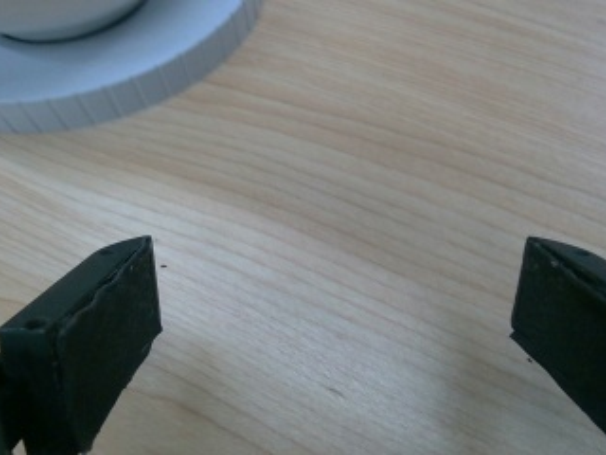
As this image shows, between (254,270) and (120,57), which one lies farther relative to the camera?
(120,57)

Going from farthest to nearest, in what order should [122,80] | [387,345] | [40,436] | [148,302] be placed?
[122,80] → [387,345] → [148,302] → [40,436]

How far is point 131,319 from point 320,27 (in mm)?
153

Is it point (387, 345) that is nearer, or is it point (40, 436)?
point (40, 436)

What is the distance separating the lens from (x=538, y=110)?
154mm

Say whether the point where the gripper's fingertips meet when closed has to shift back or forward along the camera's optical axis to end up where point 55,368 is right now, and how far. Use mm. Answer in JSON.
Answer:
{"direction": "back", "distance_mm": 55}

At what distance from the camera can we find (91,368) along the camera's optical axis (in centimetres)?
6.5

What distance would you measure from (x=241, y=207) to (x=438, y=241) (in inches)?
2.50

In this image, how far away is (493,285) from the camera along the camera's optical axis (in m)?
0.120

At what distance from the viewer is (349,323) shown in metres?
0.115

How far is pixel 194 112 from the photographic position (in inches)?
6.20

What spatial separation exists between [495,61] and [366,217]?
3.70 inches

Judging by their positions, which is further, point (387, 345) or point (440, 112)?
point (440, 112)

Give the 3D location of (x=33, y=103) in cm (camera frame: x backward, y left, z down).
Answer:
(-14.5, 9.6, -4.4)

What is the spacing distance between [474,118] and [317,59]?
0.067 m

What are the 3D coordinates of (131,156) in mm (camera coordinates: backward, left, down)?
(-148, 62, -26)

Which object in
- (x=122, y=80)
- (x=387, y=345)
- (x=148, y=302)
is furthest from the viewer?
(x=122, y=80)

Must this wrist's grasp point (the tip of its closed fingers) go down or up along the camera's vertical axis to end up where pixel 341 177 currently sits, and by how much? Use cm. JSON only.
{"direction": "up", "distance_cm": 2.4}

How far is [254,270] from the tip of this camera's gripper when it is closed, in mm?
26

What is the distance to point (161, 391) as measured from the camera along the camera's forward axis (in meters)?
0.108

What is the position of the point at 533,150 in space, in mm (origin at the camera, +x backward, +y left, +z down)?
(-144, -81, -27)

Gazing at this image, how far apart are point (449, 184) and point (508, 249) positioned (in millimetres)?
28

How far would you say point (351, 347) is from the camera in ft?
0.368

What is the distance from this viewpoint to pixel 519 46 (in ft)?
0.565

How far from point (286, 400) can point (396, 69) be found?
132 mm

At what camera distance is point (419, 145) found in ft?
0.481

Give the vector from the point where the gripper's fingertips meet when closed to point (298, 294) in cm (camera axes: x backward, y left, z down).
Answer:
(-0.8, 0.9, 1.3)
